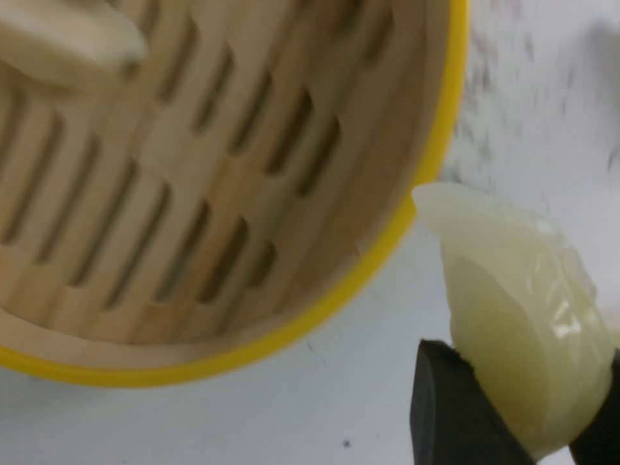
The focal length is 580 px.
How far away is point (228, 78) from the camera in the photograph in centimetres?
21.1

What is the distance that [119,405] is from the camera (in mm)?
249

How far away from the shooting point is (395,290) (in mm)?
252

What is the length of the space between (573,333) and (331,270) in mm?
118

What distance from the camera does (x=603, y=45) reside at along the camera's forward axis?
24.4 centimetres

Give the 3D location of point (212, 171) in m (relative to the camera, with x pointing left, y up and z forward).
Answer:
(0.036, 0.023, 0.214)

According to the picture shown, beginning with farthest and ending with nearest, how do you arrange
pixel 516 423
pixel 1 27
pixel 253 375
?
1. pixel 253 375
2. pixel 1 27
3. pixel 516 423

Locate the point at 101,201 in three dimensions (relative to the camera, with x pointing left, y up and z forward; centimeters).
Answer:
(7.7, 1.1, 21.2)

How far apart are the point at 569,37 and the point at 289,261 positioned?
0.481 ft

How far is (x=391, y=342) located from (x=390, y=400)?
2.6 centimetres

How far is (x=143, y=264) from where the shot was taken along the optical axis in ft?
0.71

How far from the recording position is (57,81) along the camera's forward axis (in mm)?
205

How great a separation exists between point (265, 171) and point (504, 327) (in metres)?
0.14

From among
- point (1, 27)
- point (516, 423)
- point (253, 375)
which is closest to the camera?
point (516, 423)

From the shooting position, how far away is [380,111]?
205 mm

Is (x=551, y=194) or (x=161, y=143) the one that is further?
(x=551, y=194)

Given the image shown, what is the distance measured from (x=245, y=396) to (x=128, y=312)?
0.222 feet

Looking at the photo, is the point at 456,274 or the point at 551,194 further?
the point at 551,194

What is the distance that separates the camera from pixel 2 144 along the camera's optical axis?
0.21 meters

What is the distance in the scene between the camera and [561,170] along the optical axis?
0.821ft

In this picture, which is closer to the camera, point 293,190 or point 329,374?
point 293,190

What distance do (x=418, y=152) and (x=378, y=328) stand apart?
97 mm

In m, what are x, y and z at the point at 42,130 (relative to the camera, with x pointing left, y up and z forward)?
(0.096, 0.037, 0.207)
